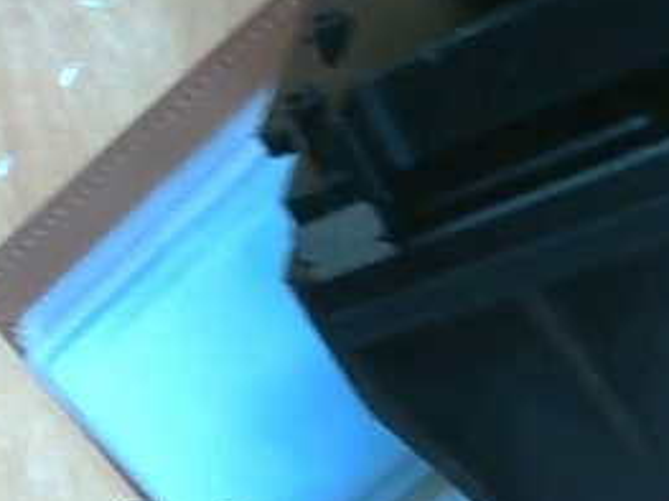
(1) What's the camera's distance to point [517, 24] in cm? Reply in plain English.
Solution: The z-distance from the camera to point [517, 24] is 10.1 cm.
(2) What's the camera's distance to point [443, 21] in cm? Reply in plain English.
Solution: The z-distance from the camera to point [443, 21] is 10.8 cm.
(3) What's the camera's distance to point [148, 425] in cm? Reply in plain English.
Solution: The z-distance from the camera to point [148, 425] is 19.1 cm.
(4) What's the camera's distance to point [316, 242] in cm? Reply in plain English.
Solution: The z-distance from the camera to point [316, 242] is 11.6 cm.
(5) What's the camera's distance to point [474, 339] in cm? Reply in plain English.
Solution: The z-distance from the camera to point [474, 339] is 12.9 cm.
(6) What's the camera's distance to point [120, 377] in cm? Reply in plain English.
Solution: The z-distance from the camera to point [120, 377] is 19.0 cm.
